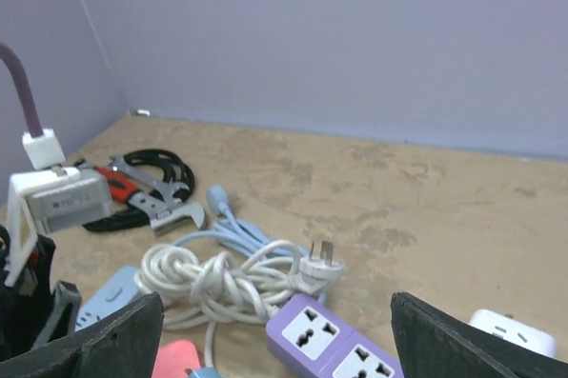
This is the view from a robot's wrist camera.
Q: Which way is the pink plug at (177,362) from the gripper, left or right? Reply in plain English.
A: To grasp the pink plug at (177,362), the jaws have to slide left.
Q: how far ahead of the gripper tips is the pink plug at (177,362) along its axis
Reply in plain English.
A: Along the tool axis, the pink plug at (177,362) sits beyond the tool tip by 8.5 centimeters.
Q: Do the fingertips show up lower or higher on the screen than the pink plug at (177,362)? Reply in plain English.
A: In the 2D image, the fingertips appear higher than the pink plug at (177,362).
